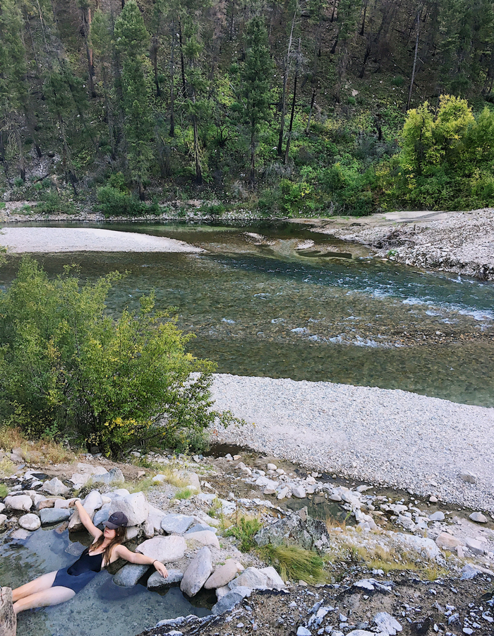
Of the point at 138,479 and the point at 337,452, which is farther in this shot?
the point at 337,452

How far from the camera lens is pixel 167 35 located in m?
44.1

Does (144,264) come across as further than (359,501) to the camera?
Yes

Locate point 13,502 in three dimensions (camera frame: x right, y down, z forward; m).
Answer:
(-3.33, 2.62, 5.56)

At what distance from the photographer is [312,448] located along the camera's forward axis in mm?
8906

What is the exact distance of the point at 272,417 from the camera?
392 inches

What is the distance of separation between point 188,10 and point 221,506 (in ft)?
165

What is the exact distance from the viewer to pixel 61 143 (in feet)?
159

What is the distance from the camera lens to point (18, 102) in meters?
45.8

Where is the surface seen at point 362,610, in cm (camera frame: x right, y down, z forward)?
(126, 320, 427)

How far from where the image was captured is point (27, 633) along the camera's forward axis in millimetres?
4055

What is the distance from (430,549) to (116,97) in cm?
5329

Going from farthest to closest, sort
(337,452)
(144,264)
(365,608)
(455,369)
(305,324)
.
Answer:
(144,264)
(305,324)
(455,369)
(337,452)
(365,608)

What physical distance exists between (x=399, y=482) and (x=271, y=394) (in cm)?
401

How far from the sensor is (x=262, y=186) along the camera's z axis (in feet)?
142

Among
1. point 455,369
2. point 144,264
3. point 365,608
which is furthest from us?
point 144,264

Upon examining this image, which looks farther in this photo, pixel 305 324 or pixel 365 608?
pixel 305 324

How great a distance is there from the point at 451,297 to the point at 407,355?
733 centimetres

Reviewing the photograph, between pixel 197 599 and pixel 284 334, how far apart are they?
437 inches

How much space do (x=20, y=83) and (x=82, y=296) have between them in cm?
5187

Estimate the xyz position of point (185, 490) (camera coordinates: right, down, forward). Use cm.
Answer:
(-102, 288, 654)

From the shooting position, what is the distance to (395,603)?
14.6 feet

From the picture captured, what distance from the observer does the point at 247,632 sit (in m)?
3.96
